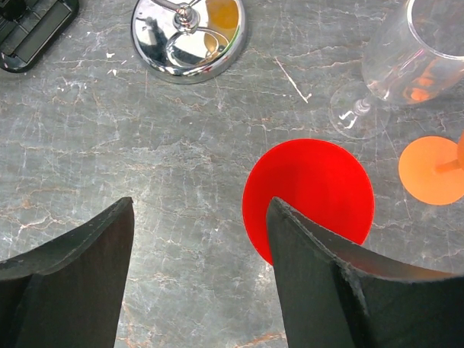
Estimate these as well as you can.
[INFO] the red disc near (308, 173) lateral offset from jaws: right: 0.071 m
[INFO] gripper approach distance the red disc: 0.053 m
